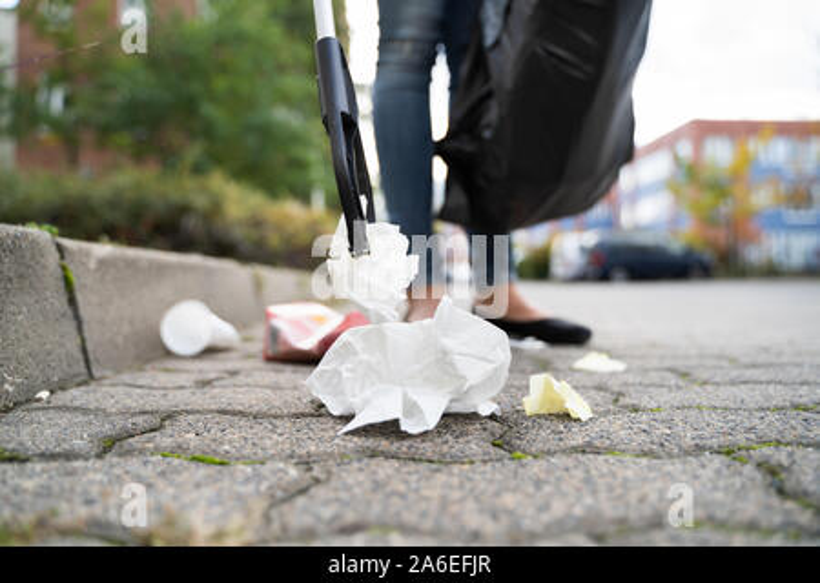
(1) Would the white plastic cup go between two walls 14 cm apart? Return a boolean.
Solution: true
(2) length the white plastic cup please
(in centimeters)
Solution: 10.2 cm
(3) Need the crumpled white paper near (414, 370)'s length. (in centimeters)
Solution: 16.8 cm
(4) When you look at this photo, can you tell me which of the two, the crumpled white paper near (414, 370) or the black shoe near (545, 330), is positioned farther away from the camera that took it?
Solution: the black shoe
(5) Which one is closer up, the white plastic cup or the small white litter piece near (372, 270)?
Solution: the small white litter piece
(6) How much jaw opening does the small white litter piece near (372, 270) require? (in centimeters)
Solution: 9.8 cm
